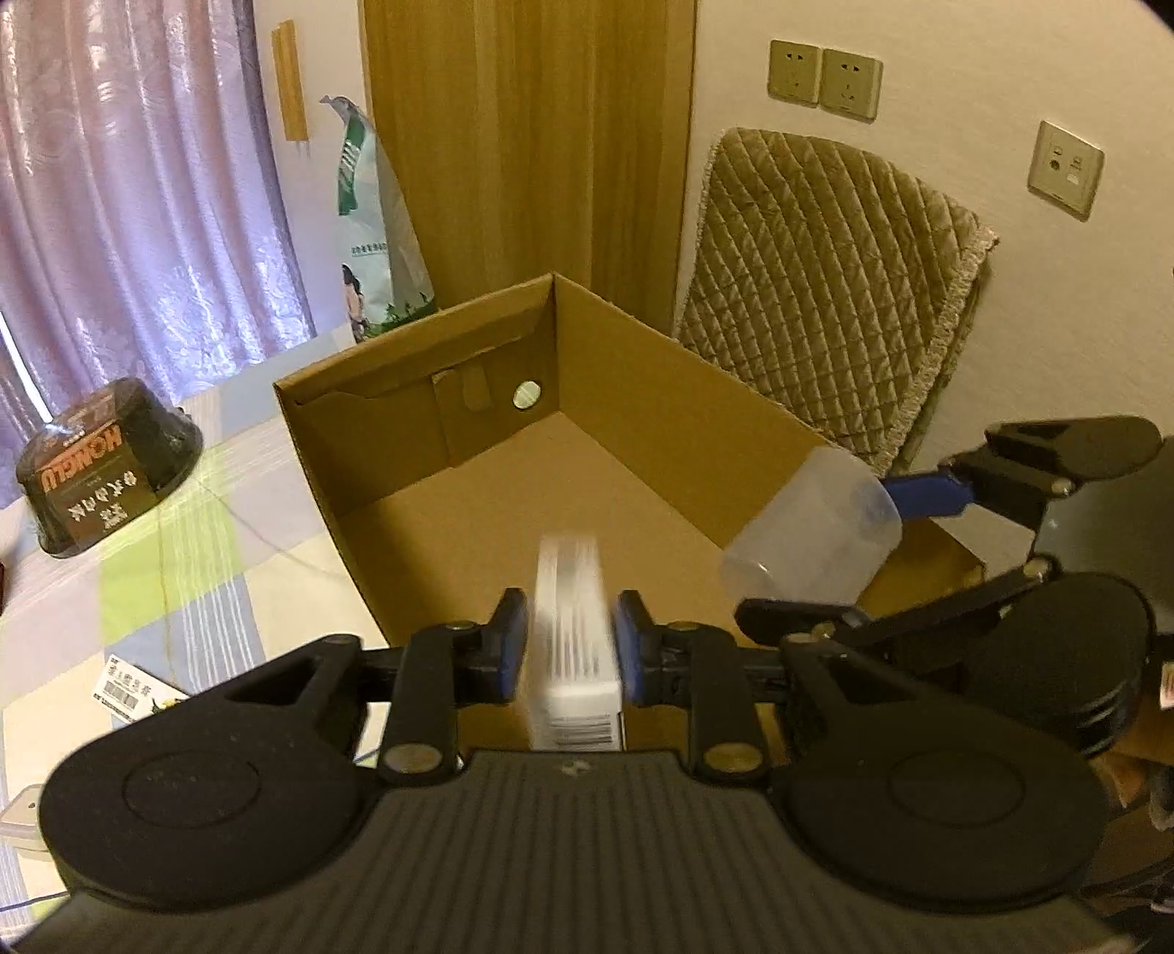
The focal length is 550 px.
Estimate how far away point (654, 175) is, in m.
0.752
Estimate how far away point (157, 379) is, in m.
1.126
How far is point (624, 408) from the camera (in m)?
0.382
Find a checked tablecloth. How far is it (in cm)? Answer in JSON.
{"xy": [184, 558], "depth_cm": 35.0}
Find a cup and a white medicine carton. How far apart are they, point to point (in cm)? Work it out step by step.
Cup: pixel (811, 529), depth ≈ 18.0 cm
White medicine carton: pixel (574, 632), depth ≈ 12.3 cm
Offset in the image plane ≈ 8.5 cm
Depth offset = 18.0 − 12.3 = 5.7 cm
Total distance = √(offset in the image plane² + depth offset²) = √(8.5² + 5.7²) = 10.2 cm
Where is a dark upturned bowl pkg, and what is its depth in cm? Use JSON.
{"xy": [103, 470], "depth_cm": 34.2}
